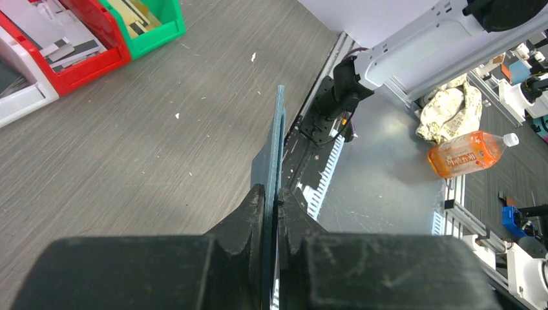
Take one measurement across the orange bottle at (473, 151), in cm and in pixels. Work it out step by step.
Real span ≈ 9.9 cm
Opposite edges: (468, 134), (480, 170)
Span in pixels = √((480 − 468)² + (170 − 134)²) = 38 px
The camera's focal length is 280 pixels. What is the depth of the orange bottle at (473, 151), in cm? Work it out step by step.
Depth = focal length × real span ÷ span in pixels = 280 × 9.9 ÷ 38 = 72.9 cm
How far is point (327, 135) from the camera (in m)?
0.638
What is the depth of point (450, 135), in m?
0.840
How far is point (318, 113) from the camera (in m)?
0.645
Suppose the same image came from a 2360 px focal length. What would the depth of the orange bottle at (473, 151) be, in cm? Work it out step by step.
Depth = focal length × real span ÷ span in pixels = 2360 × 9.9 ÷ 38 = 614.8 cm
